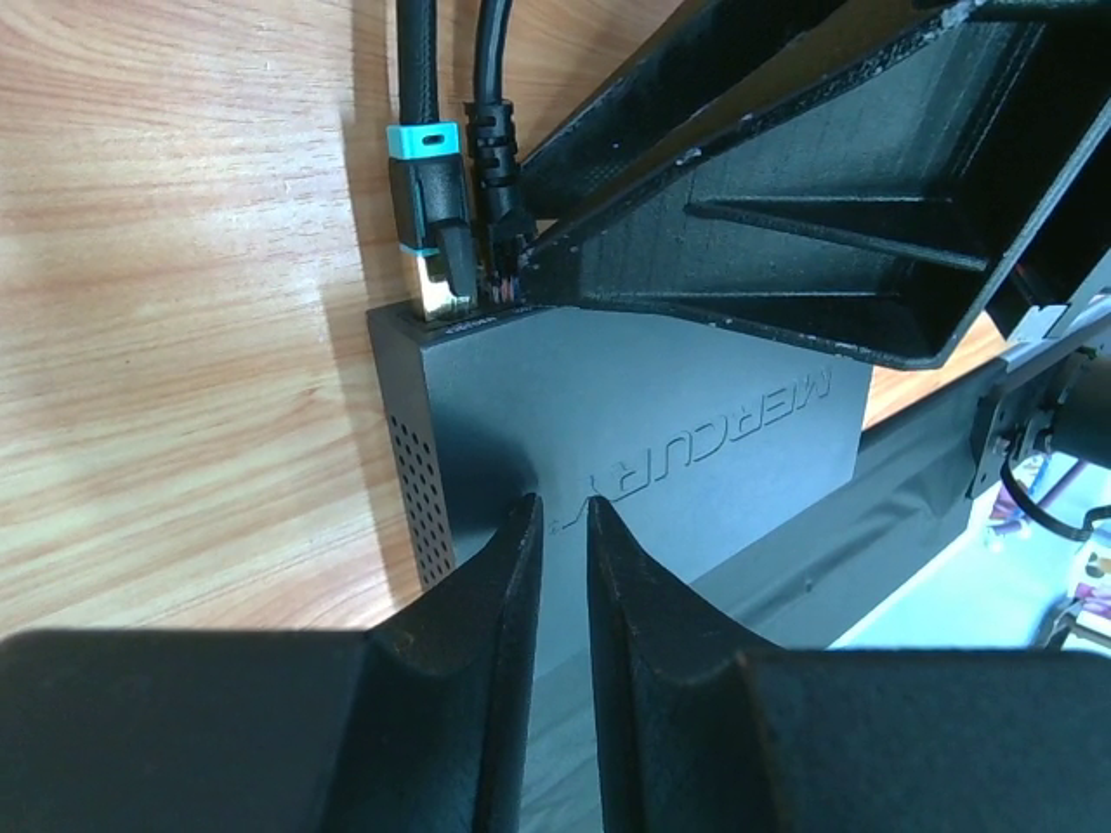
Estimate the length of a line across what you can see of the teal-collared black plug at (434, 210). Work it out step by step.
Real size ~ 1.3 cm
Opposite edges: (394, 215), (468, 206)
Size in the image = sqrt((468 - 394)**2 + (215 - 206)**2) = 75 px
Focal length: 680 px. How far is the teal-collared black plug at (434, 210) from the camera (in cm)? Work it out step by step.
Depth = focal length * real size / size in the image = 680 * 1.3 / 75 = 11.8 cm
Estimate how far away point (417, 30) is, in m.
0.11
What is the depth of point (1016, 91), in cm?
9.7
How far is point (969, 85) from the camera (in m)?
0.10
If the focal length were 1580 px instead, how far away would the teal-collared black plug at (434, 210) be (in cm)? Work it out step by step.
Depth = focal length * real size / size in the image = 1580 * 1.3 / 75 = 27.4 cm
